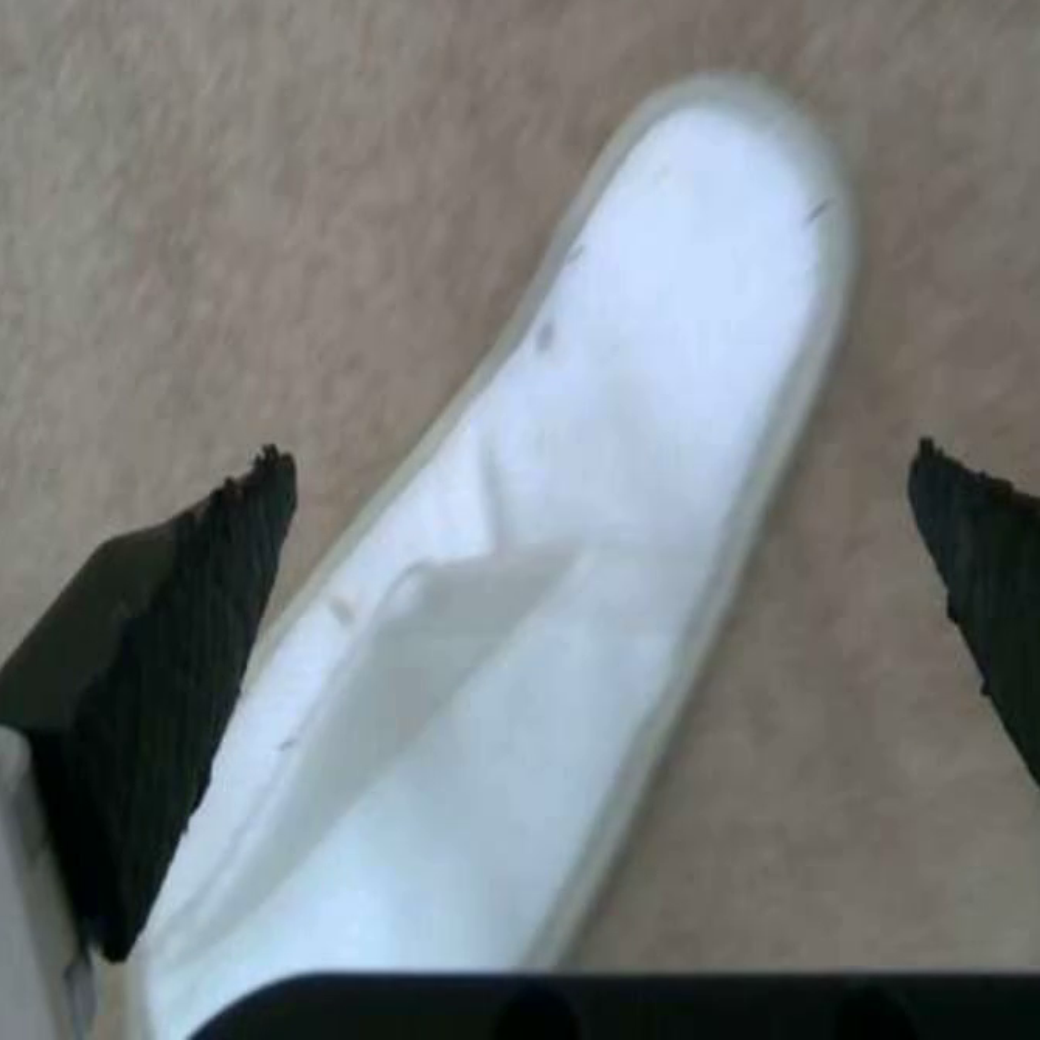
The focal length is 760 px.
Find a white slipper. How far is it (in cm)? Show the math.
Pixel: (464, 696)
Edges: (361, 516), (696, 668)
Size in the image = sqrt((696 - 361)^2 + (668 - 516)^2) = 368 px
Actual size ≈ 10.7 cm
Distance from the camera = focal length * actual size / size in the image = 760 * 10.7 / 368 = 22.1 cm
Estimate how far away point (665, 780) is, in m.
0.205
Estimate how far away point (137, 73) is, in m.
0.300
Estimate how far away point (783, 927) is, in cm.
19.1
